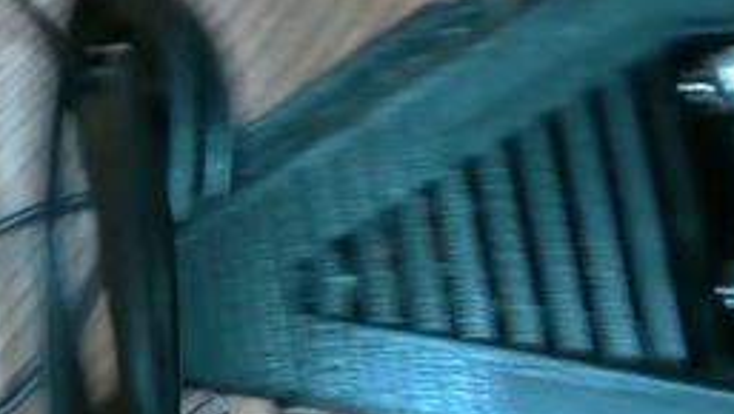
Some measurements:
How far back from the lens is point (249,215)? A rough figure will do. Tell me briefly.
That's 96 mm.

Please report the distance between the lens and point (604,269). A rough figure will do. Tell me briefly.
The depth is 103 mm.

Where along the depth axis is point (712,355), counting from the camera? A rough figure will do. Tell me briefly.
The depth is 105 mm.

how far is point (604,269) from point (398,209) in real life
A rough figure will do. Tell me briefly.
Roughly 22 mm.

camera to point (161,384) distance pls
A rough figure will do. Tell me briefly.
Looks like 82 mm.

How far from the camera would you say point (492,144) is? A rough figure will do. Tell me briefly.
Depth: 100 mm.

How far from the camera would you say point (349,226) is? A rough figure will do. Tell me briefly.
It's about 98 mm away.

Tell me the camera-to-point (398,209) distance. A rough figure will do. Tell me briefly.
Point (398,209) sits about 99 mm away.

